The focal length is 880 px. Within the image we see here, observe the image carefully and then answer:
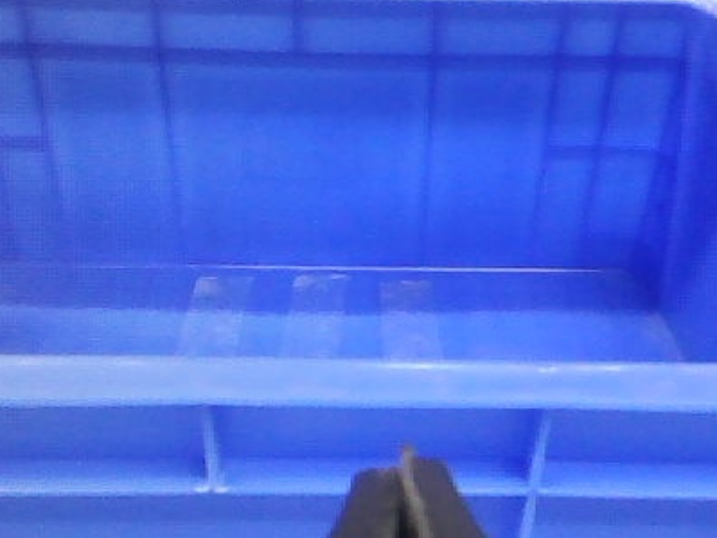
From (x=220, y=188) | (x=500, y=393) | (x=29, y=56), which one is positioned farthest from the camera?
(x=220, y=188)

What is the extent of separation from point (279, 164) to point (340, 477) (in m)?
0.314

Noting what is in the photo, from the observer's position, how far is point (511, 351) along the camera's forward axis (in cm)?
45.9

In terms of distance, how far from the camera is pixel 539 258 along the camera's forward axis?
0.518m

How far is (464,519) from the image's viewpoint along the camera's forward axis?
0.313ft

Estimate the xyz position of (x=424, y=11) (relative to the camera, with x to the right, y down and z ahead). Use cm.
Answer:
(3.3, -12.8, 44.4)

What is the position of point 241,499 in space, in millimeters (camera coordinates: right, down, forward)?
(-26, 51, 196)

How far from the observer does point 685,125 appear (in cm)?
45.9

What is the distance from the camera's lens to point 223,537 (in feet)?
0.665

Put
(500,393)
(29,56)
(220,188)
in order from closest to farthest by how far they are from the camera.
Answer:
(500,393) → (29,56) → (220,188)

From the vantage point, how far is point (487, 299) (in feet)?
1.629

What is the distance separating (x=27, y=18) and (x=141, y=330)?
0.163 m

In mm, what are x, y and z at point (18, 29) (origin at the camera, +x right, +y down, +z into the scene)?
(-167, -118, 448)

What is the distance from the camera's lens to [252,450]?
0.187 metres

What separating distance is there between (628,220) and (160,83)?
10.55 inches

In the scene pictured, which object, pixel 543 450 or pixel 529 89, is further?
pixel 529 89

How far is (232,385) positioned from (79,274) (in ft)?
1.183

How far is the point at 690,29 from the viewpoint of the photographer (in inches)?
17.55

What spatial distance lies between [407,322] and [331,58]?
0.472 feet

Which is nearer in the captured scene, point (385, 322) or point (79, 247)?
point (385, 322)

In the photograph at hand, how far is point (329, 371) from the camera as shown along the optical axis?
0.180 metres

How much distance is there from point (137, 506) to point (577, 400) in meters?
0.099

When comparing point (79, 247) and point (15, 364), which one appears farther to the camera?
point (79, 247)
